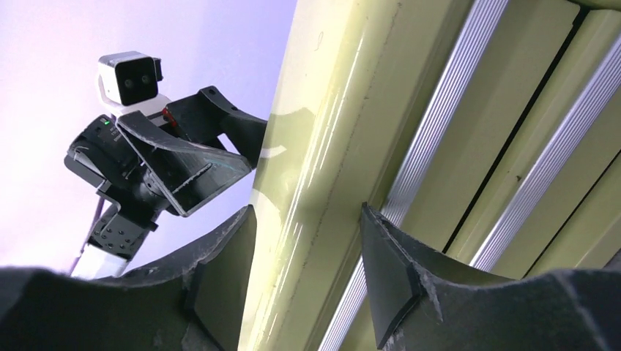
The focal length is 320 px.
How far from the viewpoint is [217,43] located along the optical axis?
2.397 ft

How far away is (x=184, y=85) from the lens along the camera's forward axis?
74.4cm

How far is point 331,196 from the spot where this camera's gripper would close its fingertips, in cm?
1.7

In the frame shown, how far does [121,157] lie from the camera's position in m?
0.336

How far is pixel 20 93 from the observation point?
0.652 m

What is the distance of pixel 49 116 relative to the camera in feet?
2.235

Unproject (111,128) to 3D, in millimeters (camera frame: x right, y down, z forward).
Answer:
(-207, -51, 330)

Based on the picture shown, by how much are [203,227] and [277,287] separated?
29.29 inches

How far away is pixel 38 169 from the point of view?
709 mm

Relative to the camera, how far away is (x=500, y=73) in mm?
139

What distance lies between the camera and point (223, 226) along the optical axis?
0.369ft

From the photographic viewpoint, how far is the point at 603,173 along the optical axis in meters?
0.156

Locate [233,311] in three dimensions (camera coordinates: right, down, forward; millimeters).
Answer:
(-25, 44, 103)

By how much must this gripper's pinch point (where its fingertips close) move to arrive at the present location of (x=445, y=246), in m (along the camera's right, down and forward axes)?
(0.078, 0.023, 0.027)

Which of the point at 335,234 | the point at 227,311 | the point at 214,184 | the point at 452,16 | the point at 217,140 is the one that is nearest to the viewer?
the point at 227,311

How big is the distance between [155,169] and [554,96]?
0.902 ft

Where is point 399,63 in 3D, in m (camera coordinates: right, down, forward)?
(0.035, -0.043, 0.121)

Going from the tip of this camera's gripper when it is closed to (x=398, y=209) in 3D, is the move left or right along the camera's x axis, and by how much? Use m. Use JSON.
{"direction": "right", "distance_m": 0.045}

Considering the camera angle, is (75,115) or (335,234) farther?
(75,115)

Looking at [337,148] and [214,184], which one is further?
[214,184]

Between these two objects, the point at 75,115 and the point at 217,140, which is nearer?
the point at 217,140

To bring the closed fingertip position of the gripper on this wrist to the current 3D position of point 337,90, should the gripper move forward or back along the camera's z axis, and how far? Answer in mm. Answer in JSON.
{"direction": "back", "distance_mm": 25}

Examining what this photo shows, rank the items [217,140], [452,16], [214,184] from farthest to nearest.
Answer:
[217,140] > [214,184] > [452,16]

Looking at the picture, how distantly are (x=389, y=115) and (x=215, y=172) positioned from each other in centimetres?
17.3

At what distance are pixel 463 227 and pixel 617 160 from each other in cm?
7.8

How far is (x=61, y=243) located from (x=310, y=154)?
89.1 cm

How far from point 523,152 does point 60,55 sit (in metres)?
0.828
